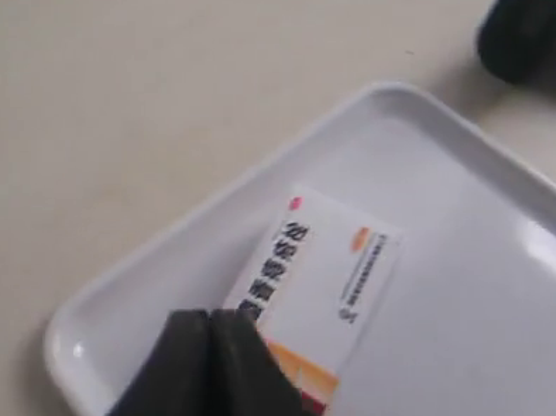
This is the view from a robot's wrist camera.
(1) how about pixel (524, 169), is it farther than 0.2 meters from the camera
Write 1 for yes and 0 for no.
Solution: 1
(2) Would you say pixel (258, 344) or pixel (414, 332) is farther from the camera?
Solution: Pixel (414, 332) is the more distant one.
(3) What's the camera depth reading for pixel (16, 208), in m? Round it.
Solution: It's about 0.38 meters away.
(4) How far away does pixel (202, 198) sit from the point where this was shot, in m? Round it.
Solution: About 0.38 meters from the camera.
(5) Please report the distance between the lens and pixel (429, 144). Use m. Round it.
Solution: 0.40 meters, roughly.
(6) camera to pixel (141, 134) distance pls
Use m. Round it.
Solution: That's 0.41 meters.
